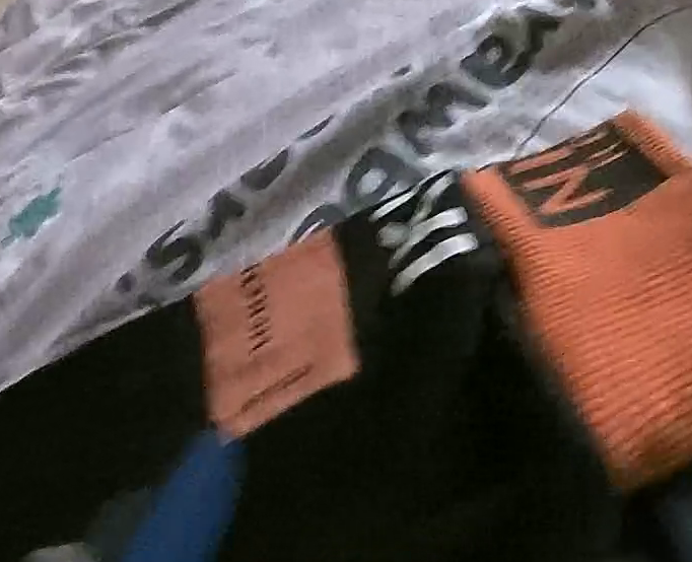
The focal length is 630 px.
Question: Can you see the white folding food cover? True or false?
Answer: False.

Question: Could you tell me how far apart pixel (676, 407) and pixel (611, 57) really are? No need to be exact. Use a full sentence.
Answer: The estimated distance from pixel (611, 57) to pixel (676, 407) is 11 centimetres.

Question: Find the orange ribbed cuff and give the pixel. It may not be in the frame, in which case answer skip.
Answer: (672, 321)

